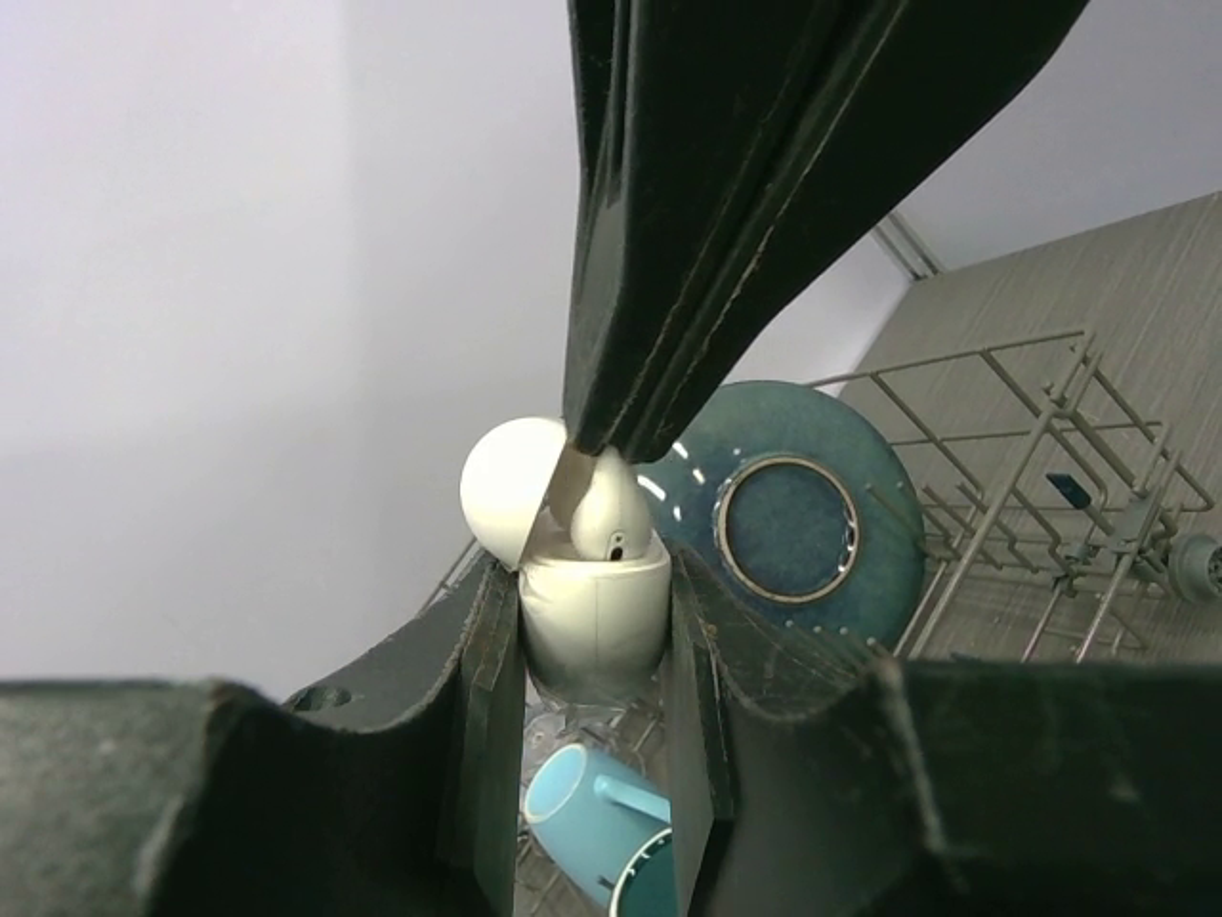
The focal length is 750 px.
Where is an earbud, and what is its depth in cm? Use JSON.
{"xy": [608, 526], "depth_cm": 10.9}
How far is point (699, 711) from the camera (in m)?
0.09
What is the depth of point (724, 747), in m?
0.07
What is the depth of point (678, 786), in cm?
11.2
